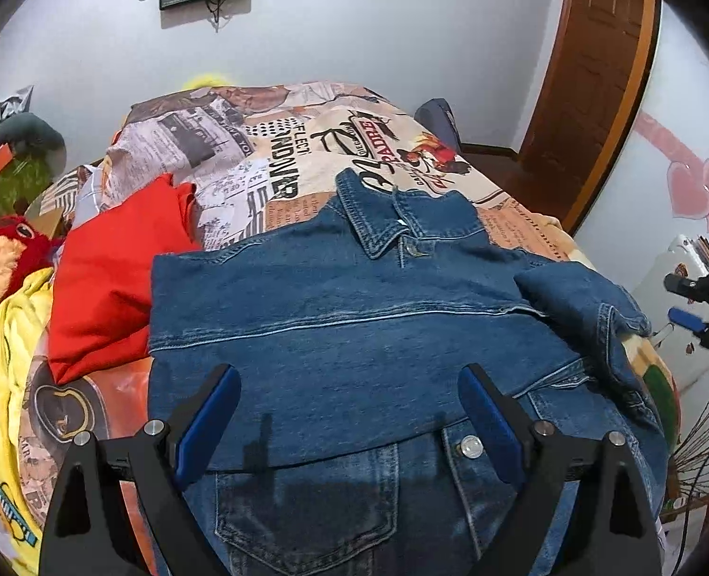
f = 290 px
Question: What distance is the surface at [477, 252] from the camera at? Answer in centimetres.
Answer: It's roughly 31.9 cm from the lens.

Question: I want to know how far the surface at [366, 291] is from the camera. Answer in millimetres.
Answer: 248 mm from the camera.

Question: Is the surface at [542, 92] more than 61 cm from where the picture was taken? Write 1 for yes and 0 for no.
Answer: 1

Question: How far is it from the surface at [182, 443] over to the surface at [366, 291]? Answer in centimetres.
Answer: The distance is about 20.0 cm.

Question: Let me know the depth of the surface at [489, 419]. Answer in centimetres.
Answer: It's roughly 8.1 cm from the lens.

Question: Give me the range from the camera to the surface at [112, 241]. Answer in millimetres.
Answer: That's 270 mm.

